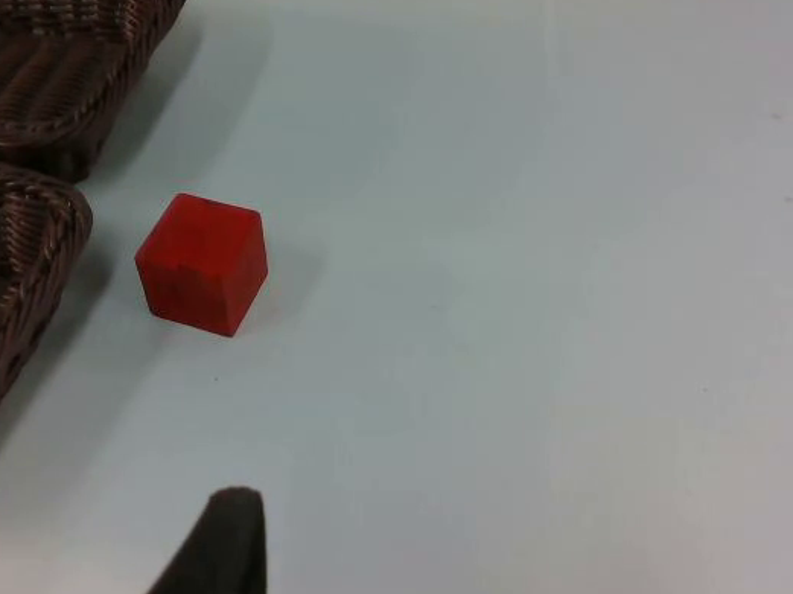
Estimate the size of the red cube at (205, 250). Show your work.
True size ≈ 6.6 cm
Opposite edges: (184, 323), (219, 203)
Size in pixels = √((219 - 184)² + (323 - 203)²) = 125 px
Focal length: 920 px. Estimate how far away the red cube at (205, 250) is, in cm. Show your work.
Depth = focal length · true size / size in pixels = 920 · 6.6 / 125 = 48.6 cm
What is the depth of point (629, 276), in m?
0.501
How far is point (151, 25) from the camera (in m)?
0.566
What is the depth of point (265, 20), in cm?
66.8
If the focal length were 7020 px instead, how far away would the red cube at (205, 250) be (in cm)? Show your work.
Depth = focal length · true size / size in pixels = 7020 · 6.6 / 125 = 370.7 cm
